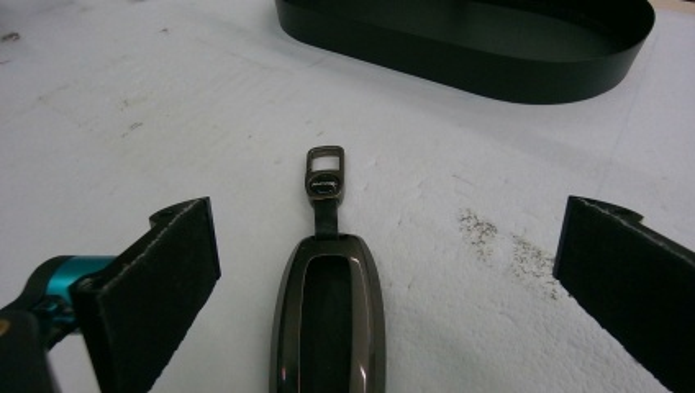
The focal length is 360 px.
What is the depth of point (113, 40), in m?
0.33
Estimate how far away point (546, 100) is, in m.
0.22
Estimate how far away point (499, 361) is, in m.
0.13
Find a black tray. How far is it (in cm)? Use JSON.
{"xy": [500, 38], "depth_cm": 27.6}
